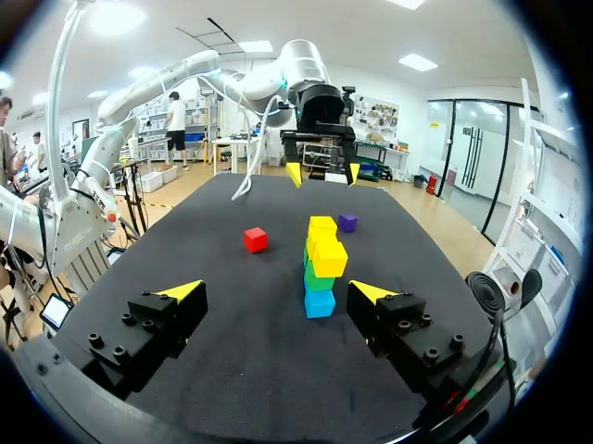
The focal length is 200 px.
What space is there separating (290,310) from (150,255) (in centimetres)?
25.7

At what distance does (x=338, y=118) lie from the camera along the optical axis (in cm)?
30.4

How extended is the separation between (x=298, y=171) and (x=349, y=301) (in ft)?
0.76

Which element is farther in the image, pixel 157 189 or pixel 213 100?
pixel 213 100

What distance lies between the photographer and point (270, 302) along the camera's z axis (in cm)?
23.7

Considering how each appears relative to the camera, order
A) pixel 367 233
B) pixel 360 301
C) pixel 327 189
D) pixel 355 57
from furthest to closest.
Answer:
pixel 355 57
pixel 327 189
pixel 367 233
pixel 360 301

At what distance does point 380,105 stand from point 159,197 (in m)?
4.79

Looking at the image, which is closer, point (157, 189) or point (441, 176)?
point (157, 189)

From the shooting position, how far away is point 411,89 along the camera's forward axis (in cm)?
330.3

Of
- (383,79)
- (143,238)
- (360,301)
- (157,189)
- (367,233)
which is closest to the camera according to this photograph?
(360,301)

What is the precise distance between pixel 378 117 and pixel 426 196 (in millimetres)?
2128

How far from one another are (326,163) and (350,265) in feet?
12.21

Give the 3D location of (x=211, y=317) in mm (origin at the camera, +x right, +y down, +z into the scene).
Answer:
(-88, 126, 205)

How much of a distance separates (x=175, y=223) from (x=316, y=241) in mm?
329

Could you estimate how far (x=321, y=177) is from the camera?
10.754ft

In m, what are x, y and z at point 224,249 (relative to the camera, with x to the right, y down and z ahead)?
(-0.104, 0.060, 0.332)

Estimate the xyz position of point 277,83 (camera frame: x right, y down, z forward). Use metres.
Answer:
(-0.014, -0.288, 0.358)

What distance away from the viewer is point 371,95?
3594 mm

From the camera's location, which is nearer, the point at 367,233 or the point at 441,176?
the point at 367,233

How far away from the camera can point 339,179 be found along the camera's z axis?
8.236 feet

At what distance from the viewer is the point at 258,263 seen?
308mm

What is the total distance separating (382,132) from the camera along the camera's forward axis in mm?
3942

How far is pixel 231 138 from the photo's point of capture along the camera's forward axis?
2.34m
